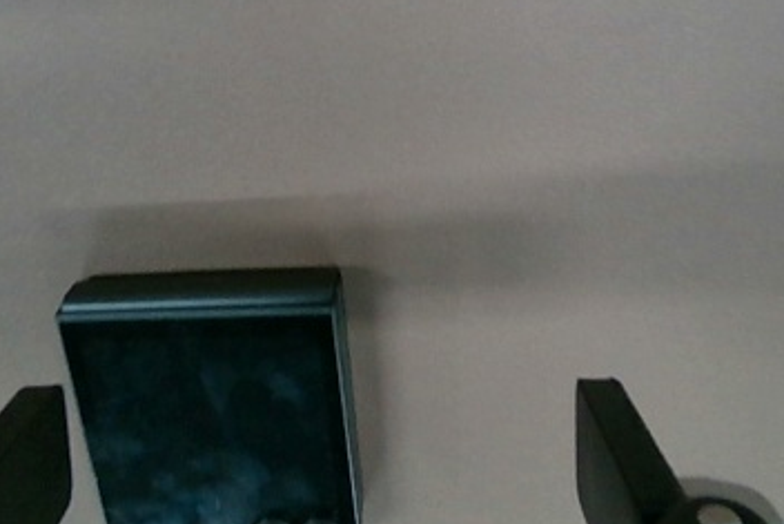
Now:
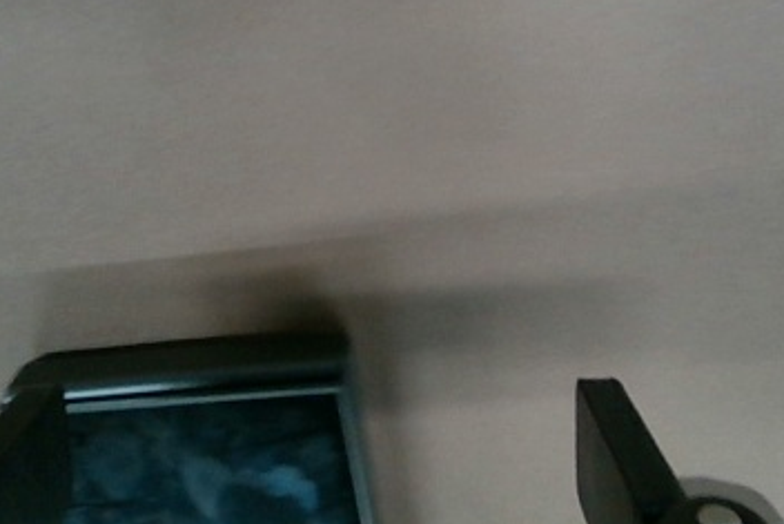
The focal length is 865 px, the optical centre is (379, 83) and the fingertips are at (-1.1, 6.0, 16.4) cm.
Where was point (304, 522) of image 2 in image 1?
[296, 423]
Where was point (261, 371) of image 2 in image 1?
[269, 294]
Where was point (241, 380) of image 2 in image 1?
[252, 300]
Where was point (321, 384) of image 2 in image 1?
[318, 306]
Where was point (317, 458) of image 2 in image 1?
[310, 367]
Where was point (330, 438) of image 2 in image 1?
[322, 351]
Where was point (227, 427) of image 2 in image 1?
[239, 337]
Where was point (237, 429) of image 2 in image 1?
[247, 339]
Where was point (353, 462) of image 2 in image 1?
[340, 372]
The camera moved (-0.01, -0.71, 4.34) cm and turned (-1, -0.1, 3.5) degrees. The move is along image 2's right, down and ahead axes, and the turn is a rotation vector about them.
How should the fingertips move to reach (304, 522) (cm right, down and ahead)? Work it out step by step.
Match in image 1: (296, 423)
Lens distortion: small
With the camera's turn undone = (296, 423) rotated by (1, 0.1, -3.5) degrees = (318, 410)
Parallax in y = 410 - 522 = -112 px
Pixels from centre = 410 - 83 = 327 px
Depth = (focal length * move down - pixels from centre * move ahead) / parallax = (865 * (-0.71) - 327 * 4.34) / (-112) = (-614.15 - 1419.18) / (-112) = -2033.33 / (-112) = 18.2 cm
Right of the camera = (x - centre x) * depth / focal length = (304 - 379) * 18.2 / 865 = -1.6 cm
Down from the camera = (y - centre y) * depth / focal length = (522 - 83) * 18.2 / 865 = 9.2 cm
From the fingertips = (right, down, depth) - fingertips = (-1.6, 9.2, 18.2) - (-1.1, 6.0, 16.4) = (-0.5, 3.2, 1.8) cm
Between the fingers? no
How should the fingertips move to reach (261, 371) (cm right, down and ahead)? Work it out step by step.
Match in image 1: (269, 294)
Lens distortion: small
With the camera's turn undone = (269, 294) rotated by (1, 0.1, -3.5) degrees = (284, 284)
Parallax in y = 284 - 371 = -87 px
Pixels from centre = 284 - 83 = 201 px
Depth = (focal length * move down - pixels from centre * move ahead) / parallax = (865 * (-0.71) - 201 * 4.34) / (-87) = (-614.15 - 872.34) / (-87) = -1486.49 / (-87) = 17.1 cm
Right of the camera = (x - centre x) * depth / focal length = (261 - 379) * 17.1 / 865 = -2.3 cm
Down from the camera = (y - centre y) * depth / focal length = (371 - 83) * 17.1 / 865 = 5.7 cm
From the fingertips = (right, down, depth) - fingertips = (-2.3, 5.7, 17.1) - (-1.1, 6.0, 16.4) = (-1.2, -0.3, 0.7) cm
Between the fingers? maybe
